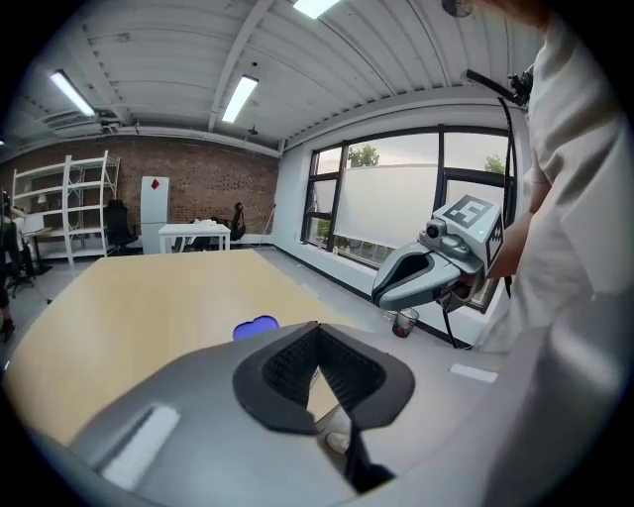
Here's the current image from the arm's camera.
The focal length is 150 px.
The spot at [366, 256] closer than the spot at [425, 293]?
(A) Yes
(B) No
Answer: B
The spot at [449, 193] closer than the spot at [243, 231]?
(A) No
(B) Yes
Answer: B
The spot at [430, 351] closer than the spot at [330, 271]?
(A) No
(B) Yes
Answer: B
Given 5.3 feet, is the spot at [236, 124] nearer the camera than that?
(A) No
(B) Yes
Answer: A
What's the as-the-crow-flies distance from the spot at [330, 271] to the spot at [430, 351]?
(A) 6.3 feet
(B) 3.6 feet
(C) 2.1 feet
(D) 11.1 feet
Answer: A
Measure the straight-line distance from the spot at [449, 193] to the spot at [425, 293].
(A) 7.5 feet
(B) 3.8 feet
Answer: A
